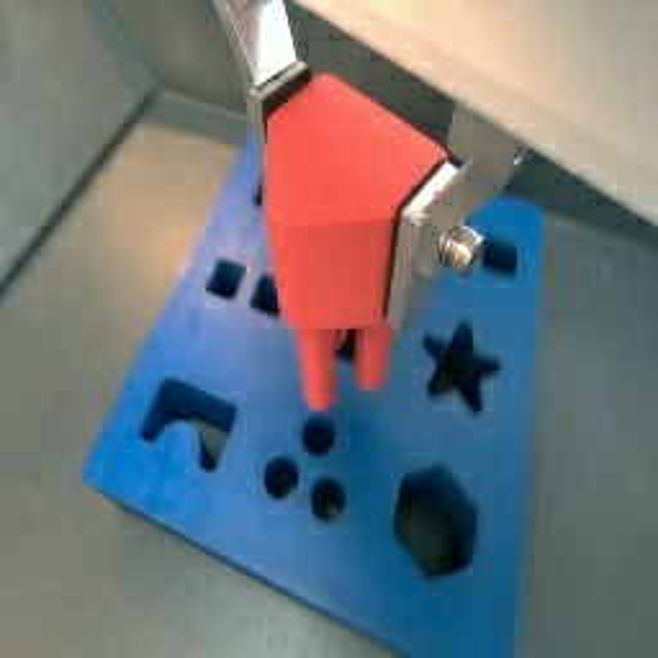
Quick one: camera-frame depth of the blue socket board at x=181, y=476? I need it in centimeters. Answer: ~21.7 centimeters
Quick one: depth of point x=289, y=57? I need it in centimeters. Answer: ~13.1 centimeters
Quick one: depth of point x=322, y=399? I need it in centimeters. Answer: ~17.9 centimeters
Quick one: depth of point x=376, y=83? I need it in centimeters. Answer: ~35.3 centimeters
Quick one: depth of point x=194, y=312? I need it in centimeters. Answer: ~26.0 centimeters
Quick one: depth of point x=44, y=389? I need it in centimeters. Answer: ~29.9 centimeters
